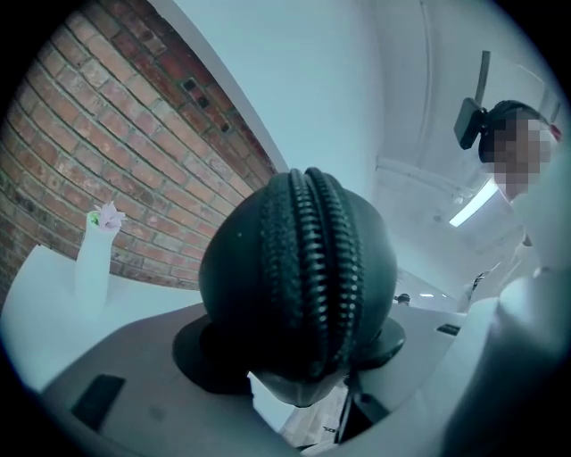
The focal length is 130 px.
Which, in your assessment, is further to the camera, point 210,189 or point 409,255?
point 409,255

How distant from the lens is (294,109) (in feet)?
1.31

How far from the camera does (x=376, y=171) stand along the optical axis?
1900mm

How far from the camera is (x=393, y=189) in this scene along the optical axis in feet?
6.46

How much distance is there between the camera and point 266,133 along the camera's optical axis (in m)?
0.39

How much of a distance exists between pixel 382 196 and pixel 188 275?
9.899ft

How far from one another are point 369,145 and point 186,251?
5.676 feet

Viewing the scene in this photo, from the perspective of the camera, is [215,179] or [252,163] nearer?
[215,179]

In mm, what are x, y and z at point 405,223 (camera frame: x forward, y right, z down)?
(2260, 2393, -90)

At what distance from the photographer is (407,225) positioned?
88.25 inches

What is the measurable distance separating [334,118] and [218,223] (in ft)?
2.55

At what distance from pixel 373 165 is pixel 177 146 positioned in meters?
2.04

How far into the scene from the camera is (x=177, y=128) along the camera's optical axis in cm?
28.7

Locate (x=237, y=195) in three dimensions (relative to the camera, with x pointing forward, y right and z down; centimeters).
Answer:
(56.0, -22.1, -14.4)

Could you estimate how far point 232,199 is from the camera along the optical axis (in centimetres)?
55.0

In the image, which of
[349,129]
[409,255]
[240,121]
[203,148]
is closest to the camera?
[203,148]

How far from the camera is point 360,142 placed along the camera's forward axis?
0.95m
